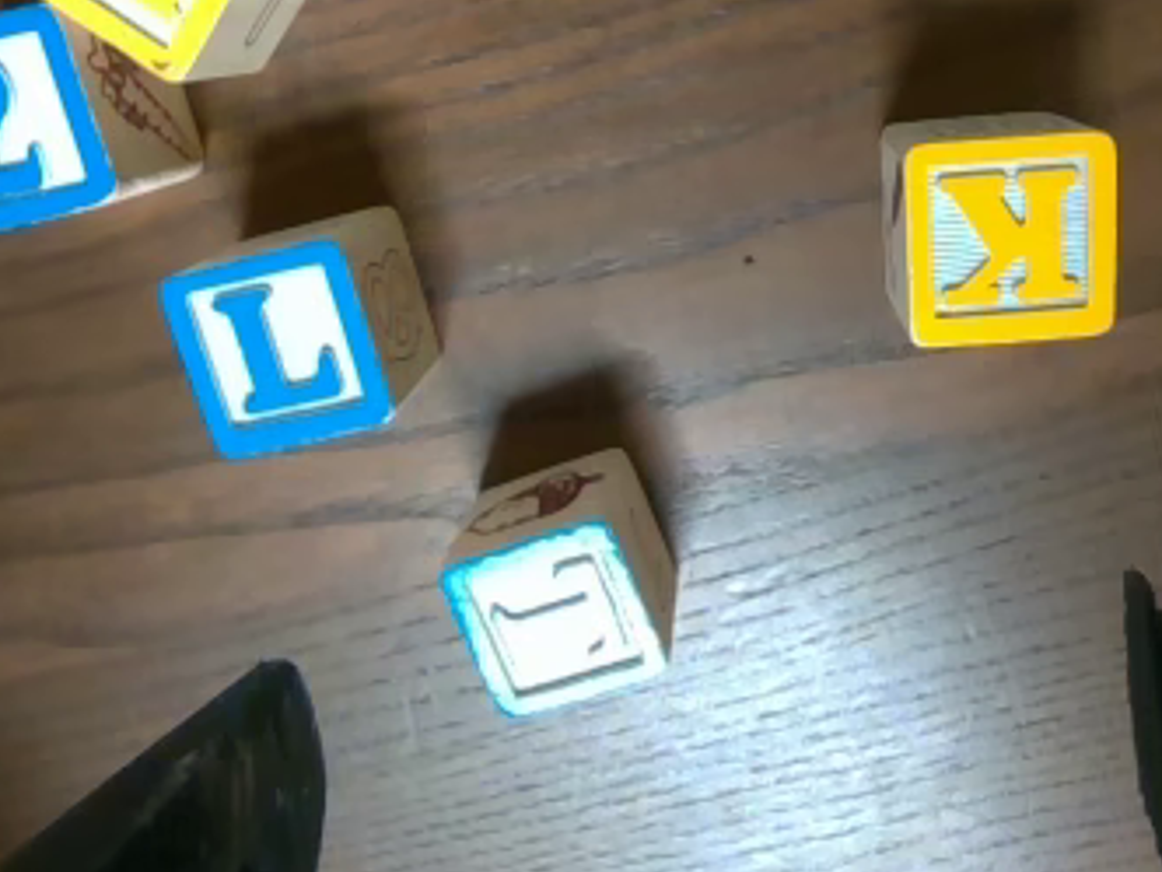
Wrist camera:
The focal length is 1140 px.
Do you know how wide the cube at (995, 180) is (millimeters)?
~32 mm

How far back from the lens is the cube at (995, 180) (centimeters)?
~16.2 cm

